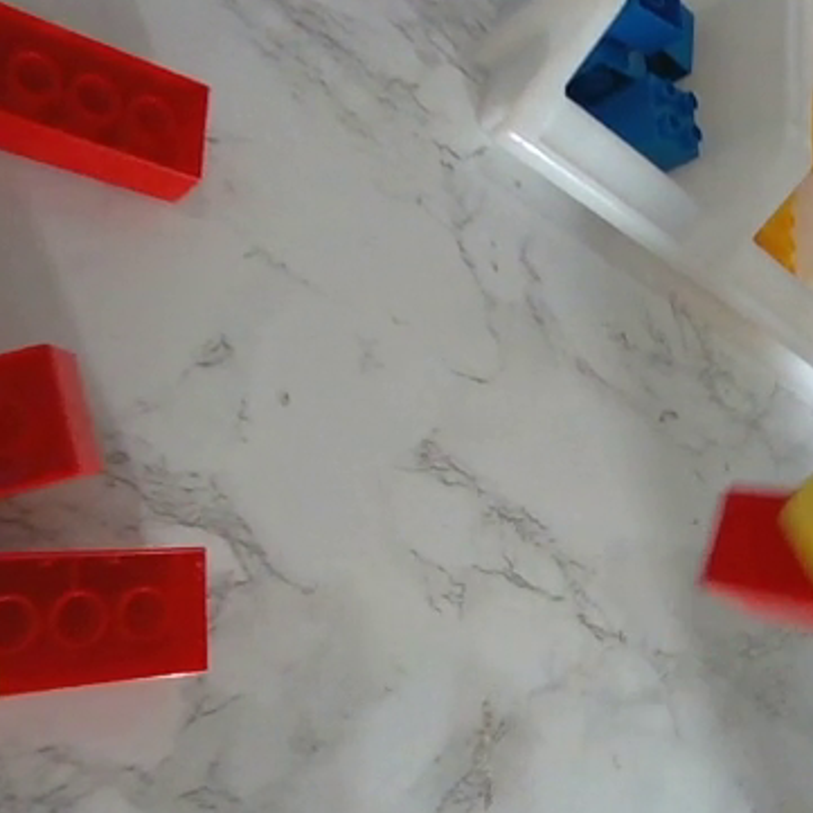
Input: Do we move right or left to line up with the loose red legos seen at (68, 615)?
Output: left
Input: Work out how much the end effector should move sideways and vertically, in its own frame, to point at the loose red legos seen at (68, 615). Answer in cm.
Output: left 8.6 and down 7.9
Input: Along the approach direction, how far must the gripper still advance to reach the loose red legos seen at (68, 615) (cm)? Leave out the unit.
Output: 8.3
